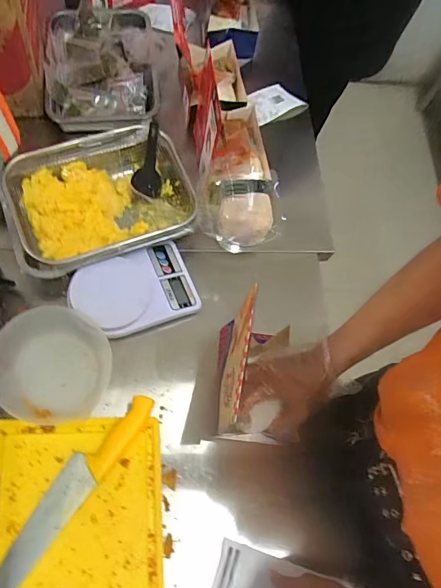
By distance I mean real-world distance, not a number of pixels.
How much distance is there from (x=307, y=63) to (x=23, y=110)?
83.2 centimetres

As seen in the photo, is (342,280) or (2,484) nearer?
(2,484)

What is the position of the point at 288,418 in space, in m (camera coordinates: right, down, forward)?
(0.082, 0.174, 0.507)

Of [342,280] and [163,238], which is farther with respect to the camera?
[342,280]

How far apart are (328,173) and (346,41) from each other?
99.5 cm

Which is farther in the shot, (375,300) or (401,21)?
(401,21)

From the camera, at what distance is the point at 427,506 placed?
0.32 metres

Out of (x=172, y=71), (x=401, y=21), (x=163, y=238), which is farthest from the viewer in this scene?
(x=401, y=21)

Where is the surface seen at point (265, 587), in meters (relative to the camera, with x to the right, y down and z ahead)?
(0.055, 0.396, 0.461)

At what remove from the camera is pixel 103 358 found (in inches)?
22.17

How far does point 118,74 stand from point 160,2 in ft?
0.96

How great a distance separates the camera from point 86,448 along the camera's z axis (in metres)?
0.49

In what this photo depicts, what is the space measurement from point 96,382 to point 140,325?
112mm

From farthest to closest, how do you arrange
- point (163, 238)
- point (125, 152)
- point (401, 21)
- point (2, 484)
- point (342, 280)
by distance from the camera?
point (342, 280) > point (401, 21) > point (125, 152) > point (163, 238) > point (2, 484)

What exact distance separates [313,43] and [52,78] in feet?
2.44

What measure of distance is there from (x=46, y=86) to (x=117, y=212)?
0.895 ft

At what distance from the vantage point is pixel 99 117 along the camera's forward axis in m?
0.74

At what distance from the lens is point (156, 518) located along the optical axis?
0.47 meters

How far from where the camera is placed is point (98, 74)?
2.602 ft

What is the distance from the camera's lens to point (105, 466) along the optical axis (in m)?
0.48

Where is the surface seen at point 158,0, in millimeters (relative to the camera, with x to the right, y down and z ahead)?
(-164, -634, 986)

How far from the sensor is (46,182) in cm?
65.0

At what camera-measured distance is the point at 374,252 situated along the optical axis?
2205 millimetres
